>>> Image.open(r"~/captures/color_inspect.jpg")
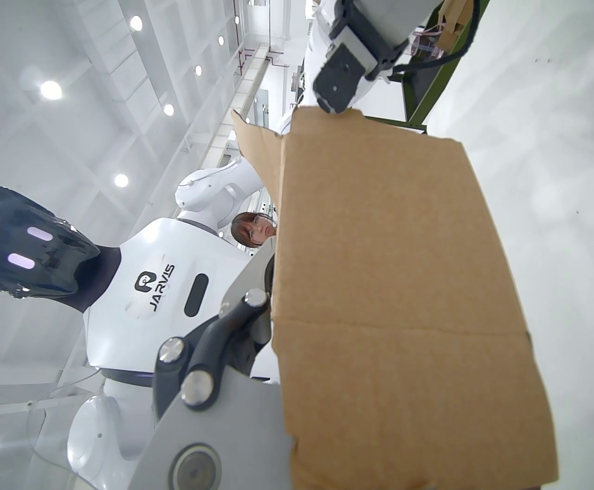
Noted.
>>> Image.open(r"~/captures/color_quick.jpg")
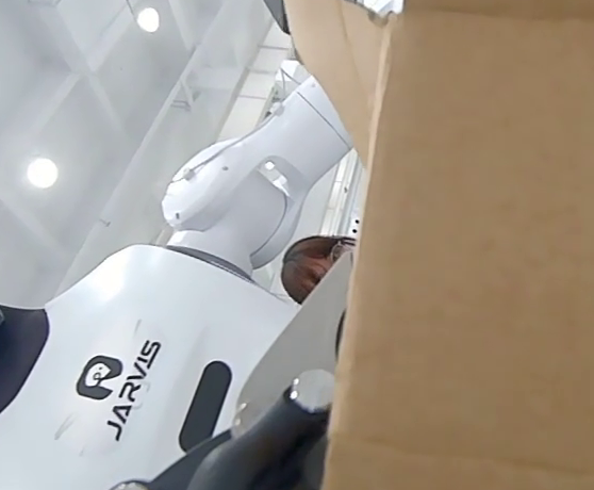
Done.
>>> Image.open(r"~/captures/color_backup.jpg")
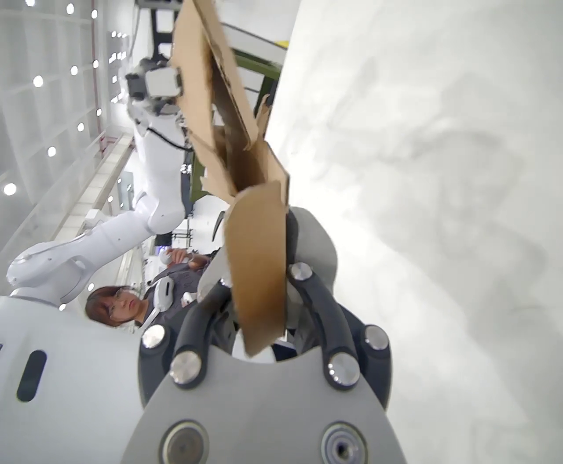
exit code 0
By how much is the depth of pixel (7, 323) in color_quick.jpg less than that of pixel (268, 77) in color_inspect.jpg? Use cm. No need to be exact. 573
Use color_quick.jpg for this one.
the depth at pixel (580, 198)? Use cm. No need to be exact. 6
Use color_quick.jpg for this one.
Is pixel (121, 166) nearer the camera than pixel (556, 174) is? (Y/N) N
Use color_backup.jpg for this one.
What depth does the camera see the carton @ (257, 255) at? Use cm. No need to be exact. 8
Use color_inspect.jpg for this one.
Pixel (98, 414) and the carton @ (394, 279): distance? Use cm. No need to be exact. 47
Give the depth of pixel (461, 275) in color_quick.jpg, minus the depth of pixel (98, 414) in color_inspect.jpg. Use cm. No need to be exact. -23
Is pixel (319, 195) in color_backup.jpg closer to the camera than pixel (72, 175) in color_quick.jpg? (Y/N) Y
